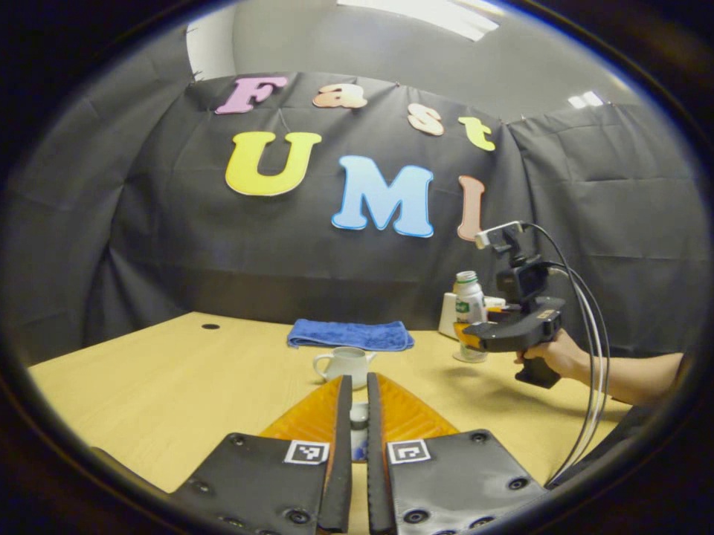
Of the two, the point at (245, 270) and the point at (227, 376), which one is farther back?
The point at (245, 270)

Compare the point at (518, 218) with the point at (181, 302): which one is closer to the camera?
The point at (181, 302)

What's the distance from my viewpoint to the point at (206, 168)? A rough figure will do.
710 millimeters

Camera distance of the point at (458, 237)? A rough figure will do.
888 millimeters

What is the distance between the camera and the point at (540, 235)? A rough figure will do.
832 millimeters

